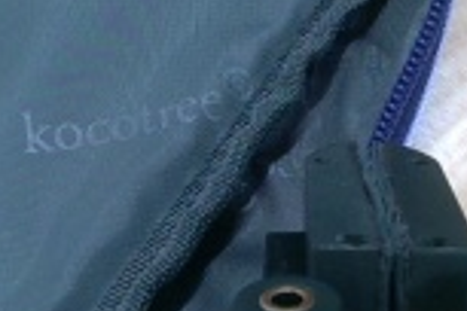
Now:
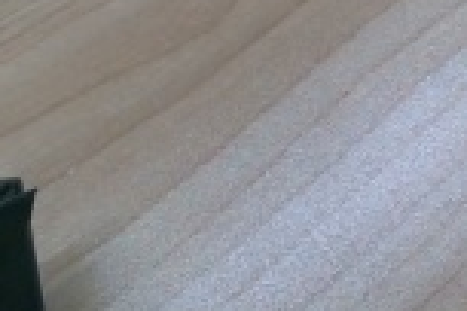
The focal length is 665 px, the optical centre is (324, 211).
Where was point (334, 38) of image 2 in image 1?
out of view
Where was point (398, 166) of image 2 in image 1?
out of view
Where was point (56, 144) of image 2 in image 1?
out of view
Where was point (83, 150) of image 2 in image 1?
out of view
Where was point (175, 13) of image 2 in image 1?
out of view
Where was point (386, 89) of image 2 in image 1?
out of view
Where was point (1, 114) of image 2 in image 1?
out of view
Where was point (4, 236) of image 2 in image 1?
on the gripper
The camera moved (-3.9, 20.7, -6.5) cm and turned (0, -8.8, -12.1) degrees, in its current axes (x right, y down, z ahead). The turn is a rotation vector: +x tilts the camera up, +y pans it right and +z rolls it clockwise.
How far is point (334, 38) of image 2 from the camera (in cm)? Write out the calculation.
Match in image 1: out of view, so can't triangulate
Estimated depth: about 11.6 cm
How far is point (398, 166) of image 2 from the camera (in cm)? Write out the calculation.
Match in image 1: out of view, so can't triangulate
Estimated depth: about 10.7 cm
